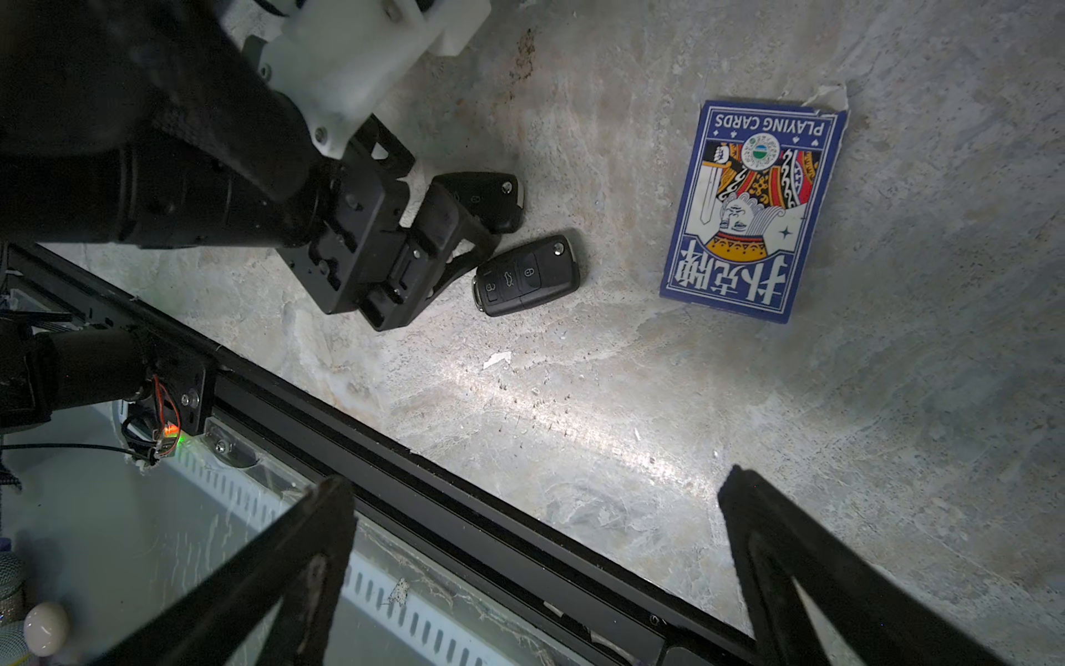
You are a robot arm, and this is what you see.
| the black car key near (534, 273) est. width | 36 millimetres |
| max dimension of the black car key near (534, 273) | 67 millimetres |
